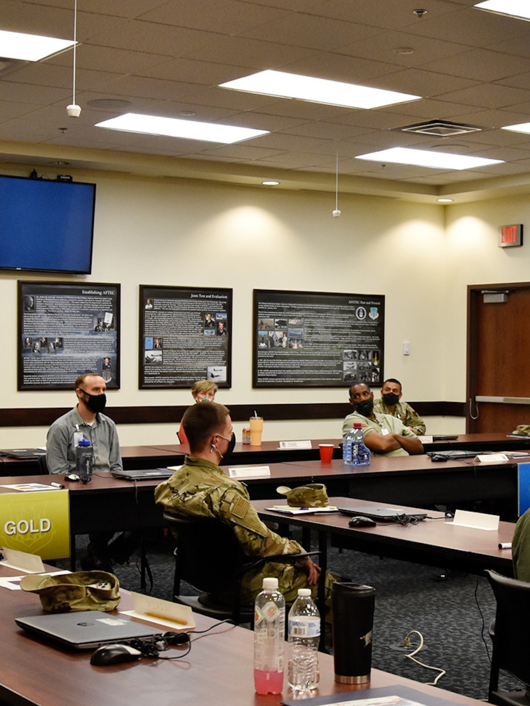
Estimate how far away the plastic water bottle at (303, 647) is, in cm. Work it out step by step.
Edges: (304, 587), (301, 692)
Actual span ≈ 21.0 cm
Span in pixels = √((304 − 301)² + (692 − 587)²) = 105 px
Focal length ≈ 1100 px
Distance = focal length × actual span / span in pixels = 1100 × 21.0 / 105 = 220.0 cm
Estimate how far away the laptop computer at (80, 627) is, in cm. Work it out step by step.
Edges: (16, 619), (162, 631)
Actual span ≈ 35.5 cm
Span in pixels = √((162 − 16)² + (631 − 619)²) = 146 px
Distance = focal length × actual span / span in pixels = 1100 × 35.5 / 146 = 267.5 cm
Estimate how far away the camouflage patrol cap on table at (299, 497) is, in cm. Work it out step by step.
Edges: (276, 490), (326, 489)
Actual span ≈ 23.2 cm
Span in pixels = √((326 − 276)² + (490 − 489)²) = 50 px
Distance = focal length × actual span / span in pixels = 1100 × 23.2 / 50 = 510.4 cm
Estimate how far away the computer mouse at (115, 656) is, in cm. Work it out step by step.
Edges: (90, 660), (140, 652)
Actual span ≈ 11.2 cm
Span in pixels = √((140 − 90)² + (660 − 652)²) = 51 px
Distance = focal length × actual span / span in pixels = 1100 × 11.2 / 51 = 241.6 cm
